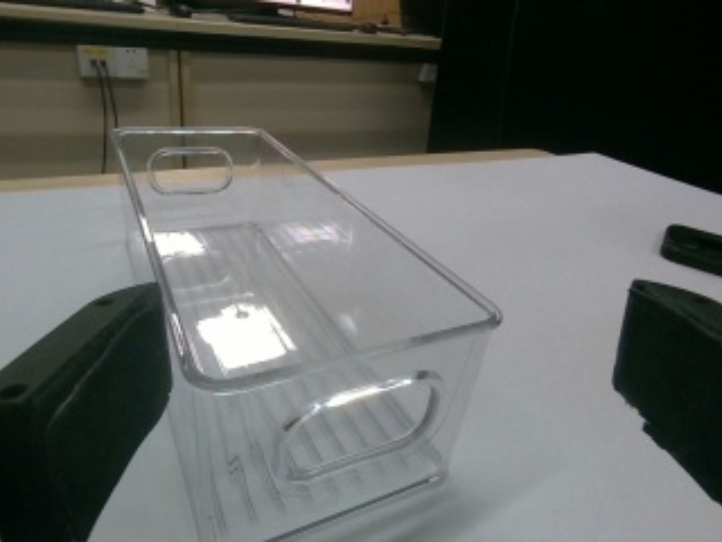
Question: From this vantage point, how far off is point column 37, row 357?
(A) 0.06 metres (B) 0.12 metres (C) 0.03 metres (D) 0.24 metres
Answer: A

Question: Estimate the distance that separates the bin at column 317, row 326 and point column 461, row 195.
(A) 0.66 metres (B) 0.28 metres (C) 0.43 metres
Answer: B

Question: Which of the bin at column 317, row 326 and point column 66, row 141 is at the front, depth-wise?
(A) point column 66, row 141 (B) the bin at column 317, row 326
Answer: B

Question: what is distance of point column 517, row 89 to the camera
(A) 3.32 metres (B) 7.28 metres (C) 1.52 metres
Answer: C

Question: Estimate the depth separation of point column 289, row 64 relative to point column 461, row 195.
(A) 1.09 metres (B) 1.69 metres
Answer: A

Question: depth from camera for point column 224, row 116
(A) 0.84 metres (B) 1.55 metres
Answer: B

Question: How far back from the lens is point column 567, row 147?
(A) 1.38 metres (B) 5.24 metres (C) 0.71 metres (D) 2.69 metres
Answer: A

